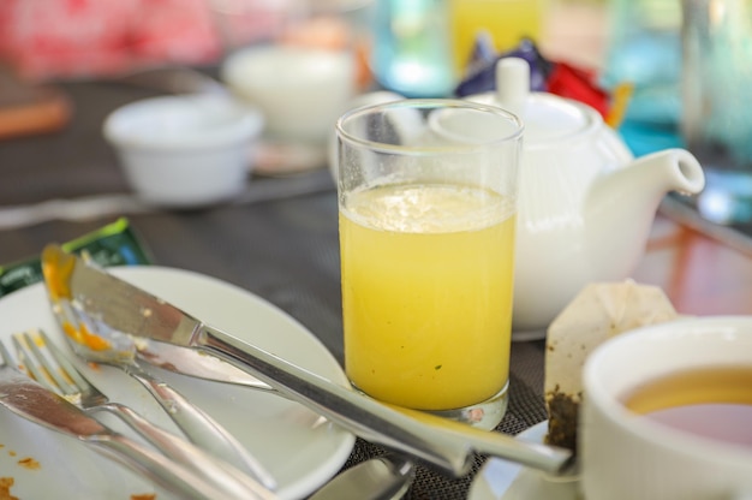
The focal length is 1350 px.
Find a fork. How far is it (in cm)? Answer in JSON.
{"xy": [157, 388], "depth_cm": 46.7}
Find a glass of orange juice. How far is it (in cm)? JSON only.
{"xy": [428, 253], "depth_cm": 45.2}
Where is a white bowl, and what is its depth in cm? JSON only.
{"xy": [185, 148], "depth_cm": 70.5}
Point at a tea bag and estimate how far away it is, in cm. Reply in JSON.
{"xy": [588, 335], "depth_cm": 44.5}
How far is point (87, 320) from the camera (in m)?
0.524
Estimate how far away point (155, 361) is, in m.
0.492
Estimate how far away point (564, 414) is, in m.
0.424
